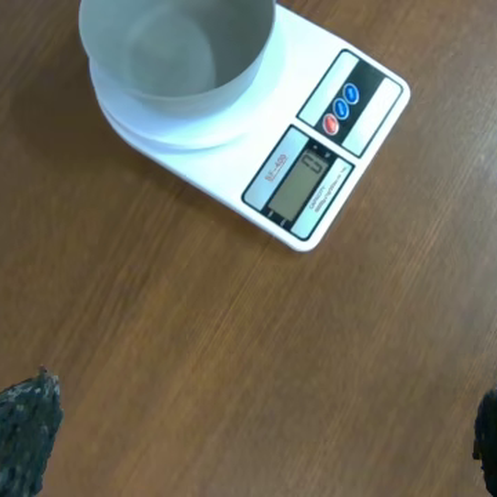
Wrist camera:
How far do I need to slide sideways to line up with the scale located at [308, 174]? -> 2.3 cm right
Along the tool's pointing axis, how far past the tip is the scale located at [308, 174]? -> about 24.0 cm
